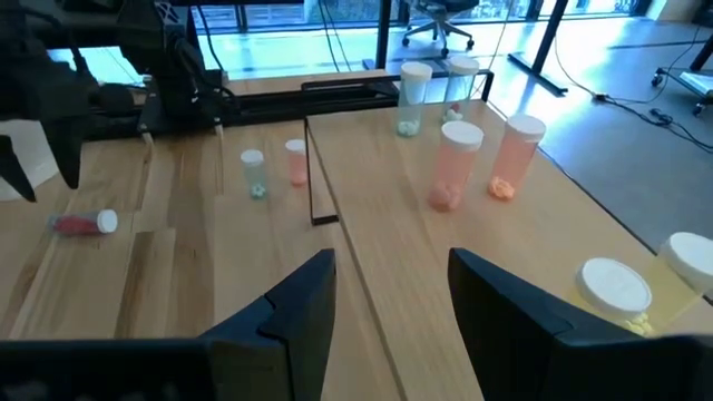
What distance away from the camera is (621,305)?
0.460 ft

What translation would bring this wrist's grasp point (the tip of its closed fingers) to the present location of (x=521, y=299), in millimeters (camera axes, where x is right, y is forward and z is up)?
(21, -37, -1)

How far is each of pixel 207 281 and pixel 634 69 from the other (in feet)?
13.541

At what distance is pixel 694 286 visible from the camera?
16.1 cm

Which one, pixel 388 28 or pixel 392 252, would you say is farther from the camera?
pixel 388 28

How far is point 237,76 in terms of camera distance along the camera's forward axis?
274.0 centimetres

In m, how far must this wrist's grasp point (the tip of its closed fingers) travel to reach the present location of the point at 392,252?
0.126

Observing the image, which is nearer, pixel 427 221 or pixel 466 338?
pixel 466 338

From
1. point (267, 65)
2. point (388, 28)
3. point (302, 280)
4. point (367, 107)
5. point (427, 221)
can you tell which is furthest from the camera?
point (267, 65)

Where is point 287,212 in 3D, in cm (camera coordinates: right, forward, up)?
(-9.8, 46.5, -1.5)

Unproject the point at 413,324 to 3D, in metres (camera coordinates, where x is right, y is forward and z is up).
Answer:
(0.027, 0.196, -0.068)

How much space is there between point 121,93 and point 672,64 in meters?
4.398

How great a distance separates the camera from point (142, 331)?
1.095 ft

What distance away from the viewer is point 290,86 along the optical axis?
28.75 inches

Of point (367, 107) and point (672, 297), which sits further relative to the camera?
point (367, 107)

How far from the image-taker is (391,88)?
0.695 metres

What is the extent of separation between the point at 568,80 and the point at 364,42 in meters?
1.829

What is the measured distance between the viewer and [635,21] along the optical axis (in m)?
4.485

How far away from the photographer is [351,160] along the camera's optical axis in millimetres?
306

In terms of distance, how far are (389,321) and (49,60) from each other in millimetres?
363

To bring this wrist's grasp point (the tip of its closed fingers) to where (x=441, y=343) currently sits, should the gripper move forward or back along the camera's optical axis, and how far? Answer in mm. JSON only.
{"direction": "forward", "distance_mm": 80}

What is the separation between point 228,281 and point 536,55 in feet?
11.340

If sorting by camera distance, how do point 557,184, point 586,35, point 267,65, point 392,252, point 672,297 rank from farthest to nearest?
point 586,35, point 267,65, point 557,184, point 392,252, point 672,297

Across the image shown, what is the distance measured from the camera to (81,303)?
1.148ft

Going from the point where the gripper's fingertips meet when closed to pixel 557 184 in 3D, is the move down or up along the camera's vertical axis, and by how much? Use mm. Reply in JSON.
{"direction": "up", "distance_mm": 32}

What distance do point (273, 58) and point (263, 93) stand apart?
8.521 ft

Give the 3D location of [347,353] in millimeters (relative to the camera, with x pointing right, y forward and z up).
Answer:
(-16, 331, -141)
